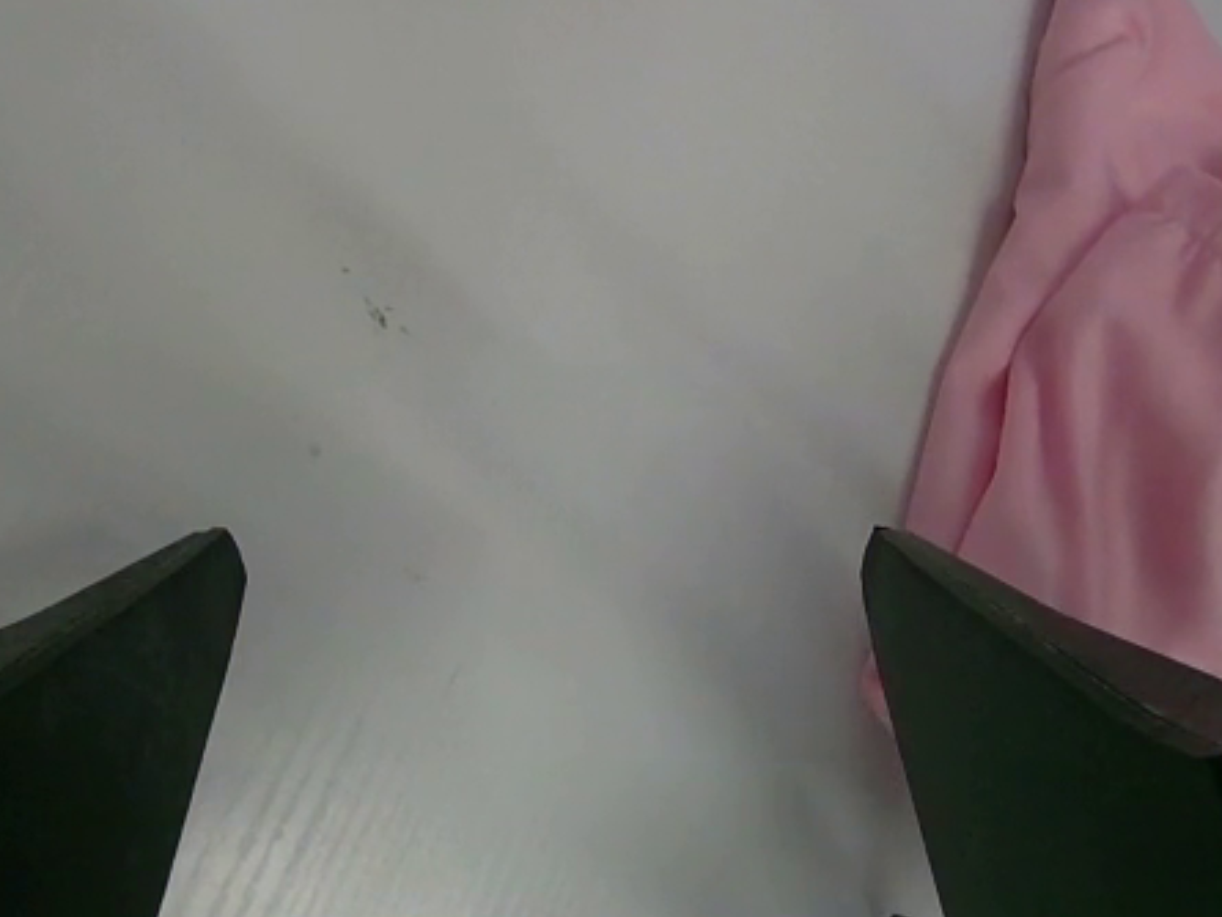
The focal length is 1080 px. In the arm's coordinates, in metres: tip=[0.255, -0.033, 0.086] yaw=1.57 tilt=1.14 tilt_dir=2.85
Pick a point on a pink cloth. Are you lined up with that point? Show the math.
Pink cloth: at (1132, 462)
Spot straight below the gripper: (330, 570)
Gap right in the image ~ 0.242 m
Gap up in the image ~ 0.036 m
Image right, in the arm's axes = (cos(yaw), sin(yaw)) = (cos(1.57), sin(1.57)) = (0.001, 1.000)
Image up, in the arm's axes = (-sin(yaw), cos(yaw)) = (-1.000, 0.001)
Move = gap right * image right + gap up * image up = 0.242 * (0.001, 1.000) + 0.036 * (-1.000, 0.001) = (-0.036, 0.242) m
New position = tip + move = (0.255, -0.033) + (-0.036, 0.242) = (0.219, 0.209) m
Length of the move = sqrt((-0.036)**2 + 0.242**2) = 0.245 m
Lined up (within 0.02 m)? 0.245 >= 0.02, so no
